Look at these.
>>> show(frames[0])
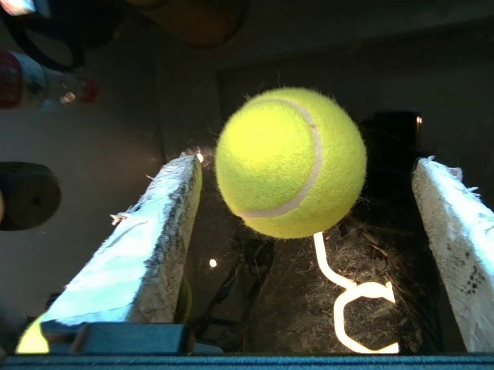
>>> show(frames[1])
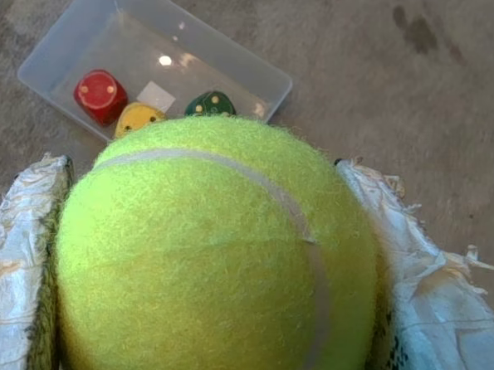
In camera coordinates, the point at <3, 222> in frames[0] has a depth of 10.8 inches.
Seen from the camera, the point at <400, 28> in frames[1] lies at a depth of 28.8 inches.
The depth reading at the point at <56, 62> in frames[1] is 26.1 inches.
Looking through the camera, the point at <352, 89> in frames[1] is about 27.7 inches away.
